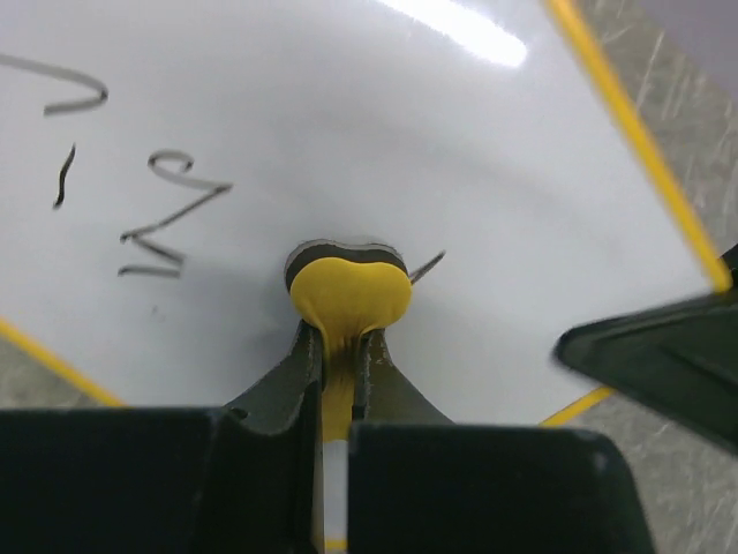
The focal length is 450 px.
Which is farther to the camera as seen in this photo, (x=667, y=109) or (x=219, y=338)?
(x=667, y=109)

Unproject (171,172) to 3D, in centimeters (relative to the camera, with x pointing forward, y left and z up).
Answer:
(13.5, 5.9, 3.2)

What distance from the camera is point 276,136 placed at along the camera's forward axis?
0.439 ft

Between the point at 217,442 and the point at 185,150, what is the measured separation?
4.62 inches

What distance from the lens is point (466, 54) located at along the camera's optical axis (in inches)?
5.04

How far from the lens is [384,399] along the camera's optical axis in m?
0.088

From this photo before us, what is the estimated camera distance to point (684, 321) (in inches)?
6.17

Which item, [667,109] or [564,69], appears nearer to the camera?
[564,69]

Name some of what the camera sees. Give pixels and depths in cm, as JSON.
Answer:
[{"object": "yellow-rimmed white rectangular whiteboard", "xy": [484, 173], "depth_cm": 14.1}, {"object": "small yellow eraser", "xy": [349, 294], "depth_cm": 13.2}]

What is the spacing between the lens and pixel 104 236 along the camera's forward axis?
0.458ft

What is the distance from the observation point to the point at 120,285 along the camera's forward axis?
14.6cm

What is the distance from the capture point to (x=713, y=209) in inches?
20.04

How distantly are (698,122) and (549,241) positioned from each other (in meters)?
0.483

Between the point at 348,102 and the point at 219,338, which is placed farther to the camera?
the point at 219,338

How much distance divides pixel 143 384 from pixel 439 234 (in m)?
0.117

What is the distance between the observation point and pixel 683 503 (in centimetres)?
47.5

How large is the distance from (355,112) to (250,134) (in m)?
0.032

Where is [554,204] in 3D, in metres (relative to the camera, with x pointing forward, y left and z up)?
(0.145, -0.060, 0.024)
